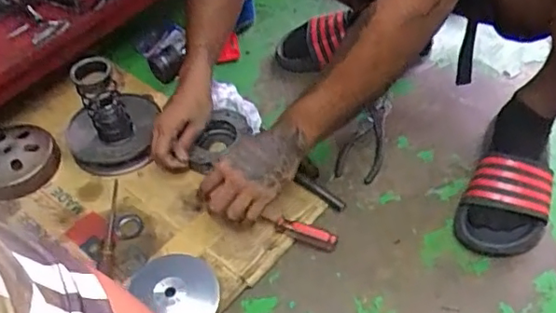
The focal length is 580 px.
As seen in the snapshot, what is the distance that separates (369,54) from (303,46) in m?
0.406

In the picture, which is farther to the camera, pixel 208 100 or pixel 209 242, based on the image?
pixel 208 100

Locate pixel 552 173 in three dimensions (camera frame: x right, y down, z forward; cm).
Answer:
(38.4, 2.4, 81.3)

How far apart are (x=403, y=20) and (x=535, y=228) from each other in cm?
35.8

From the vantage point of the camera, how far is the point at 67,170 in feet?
2.968

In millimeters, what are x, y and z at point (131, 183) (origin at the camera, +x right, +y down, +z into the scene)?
(-225, 41, 892)

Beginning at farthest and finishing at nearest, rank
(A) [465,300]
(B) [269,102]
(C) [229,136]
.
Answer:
(B) [269,102], (C) [229,136], (A) [465,300]

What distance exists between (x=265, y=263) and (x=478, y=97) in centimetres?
45.6

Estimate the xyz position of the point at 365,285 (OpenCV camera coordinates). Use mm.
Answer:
(116, 172, 774)

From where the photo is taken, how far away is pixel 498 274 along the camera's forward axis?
76.7 centimetres

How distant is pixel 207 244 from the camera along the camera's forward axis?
0.809 m

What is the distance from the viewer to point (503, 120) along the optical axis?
836 millimetres

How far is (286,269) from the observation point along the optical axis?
788 millimetres

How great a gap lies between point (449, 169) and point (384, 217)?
137mm

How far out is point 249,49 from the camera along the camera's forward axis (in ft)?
3.583

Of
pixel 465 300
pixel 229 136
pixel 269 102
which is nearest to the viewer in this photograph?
pixel 465 300

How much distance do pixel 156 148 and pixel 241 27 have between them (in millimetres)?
399

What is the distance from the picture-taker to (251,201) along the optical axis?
0.757 m

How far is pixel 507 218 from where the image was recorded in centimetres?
79.6

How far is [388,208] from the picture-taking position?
0.850 metres

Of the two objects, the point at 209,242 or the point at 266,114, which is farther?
the point at 266,114

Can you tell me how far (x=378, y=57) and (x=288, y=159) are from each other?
183mm

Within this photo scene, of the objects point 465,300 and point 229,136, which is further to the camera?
point 229,136
